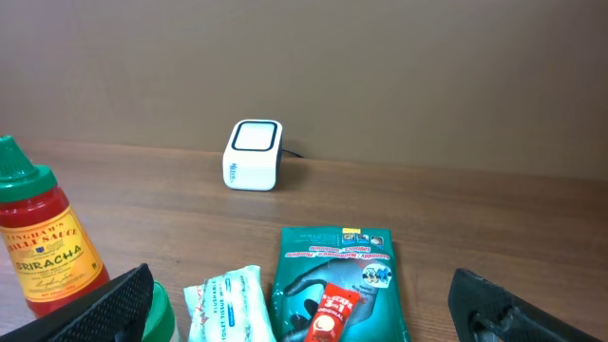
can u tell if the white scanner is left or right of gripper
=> left
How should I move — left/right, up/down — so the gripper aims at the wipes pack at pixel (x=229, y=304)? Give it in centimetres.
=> 6.4 left, 14.9 down
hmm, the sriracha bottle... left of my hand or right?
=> left
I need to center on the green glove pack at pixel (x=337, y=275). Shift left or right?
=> right
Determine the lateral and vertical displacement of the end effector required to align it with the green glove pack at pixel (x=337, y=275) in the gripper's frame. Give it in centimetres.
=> 3.7 right, 16.1 down
